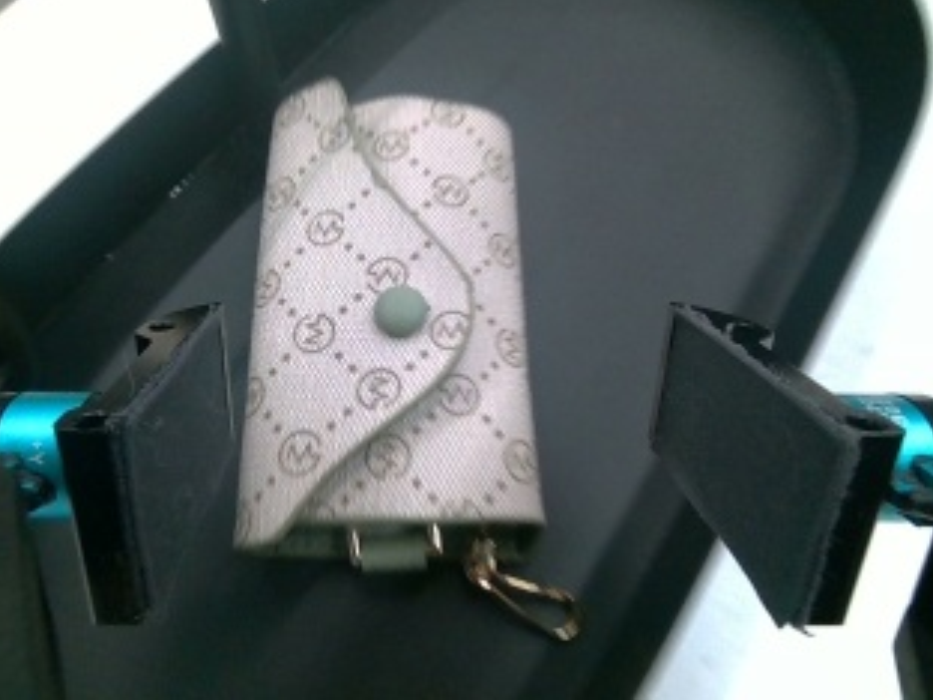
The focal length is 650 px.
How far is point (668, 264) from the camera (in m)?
0.168
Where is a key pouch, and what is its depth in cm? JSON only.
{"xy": [387, 333], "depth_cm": 12.3}
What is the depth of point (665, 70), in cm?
19.7
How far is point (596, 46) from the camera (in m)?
0.202
